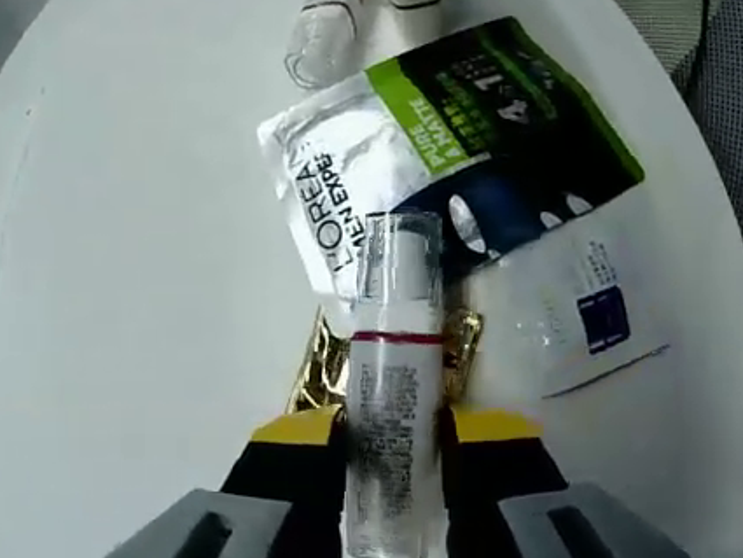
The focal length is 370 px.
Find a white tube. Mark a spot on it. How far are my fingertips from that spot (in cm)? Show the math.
Where the fingertips would meet: at (373, 392), depth ≈ 12.4 cm
White tube: at (392, 494), depth ≈ 9.6 cm
Ahead = object depth − fingertip depth = 9.6 − 12.4 = -2.8 cm
Right of the fingertips ≈ 0.6 cm
Down from the fingertips ≈ 2.5 cm
Total distance = √(ahead² + right² + down²) = √((-2.8)² + 0.6² + 2.5²) = 3.8 cm
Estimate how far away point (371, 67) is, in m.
0.176
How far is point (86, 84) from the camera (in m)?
0.251
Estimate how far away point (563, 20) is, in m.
0.174
